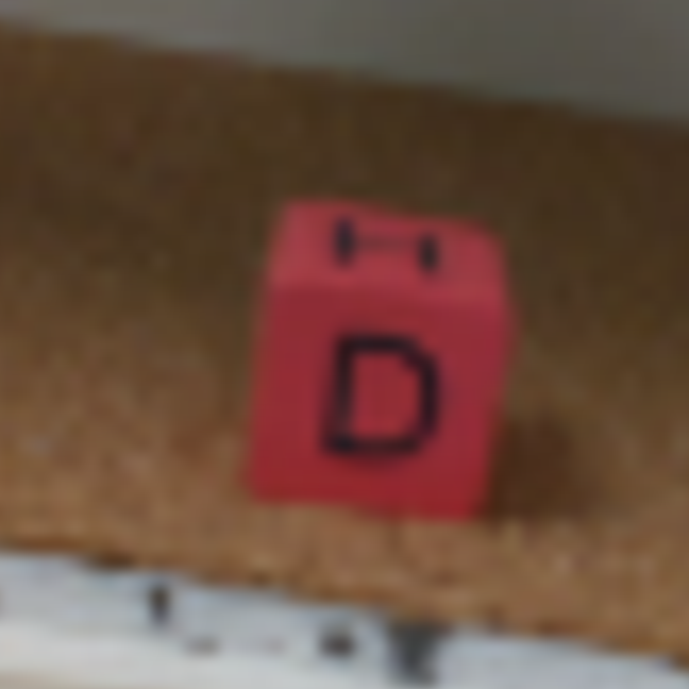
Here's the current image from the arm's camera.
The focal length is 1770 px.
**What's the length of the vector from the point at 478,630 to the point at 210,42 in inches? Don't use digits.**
thirteen inches

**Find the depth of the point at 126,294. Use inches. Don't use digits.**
thirteen inches

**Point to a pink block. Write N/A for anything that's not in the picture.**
394,361

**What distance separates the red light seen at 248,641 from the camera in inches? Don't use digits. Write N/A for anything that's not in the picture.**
N/A

